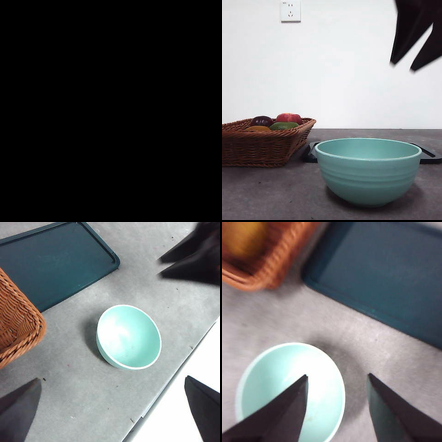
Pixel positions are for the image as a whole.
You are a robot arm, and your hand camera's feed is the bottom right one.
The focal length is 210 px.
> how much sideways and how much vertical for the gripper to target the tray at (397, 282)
Right 3.3 in, then up 1.2 in.
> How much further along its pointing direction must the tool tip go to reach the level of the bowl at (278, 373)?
About 4.9 in.
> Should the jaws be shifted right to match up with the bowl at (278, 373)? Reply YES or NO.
NO.
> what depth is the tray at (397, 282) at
About 11.5 in.
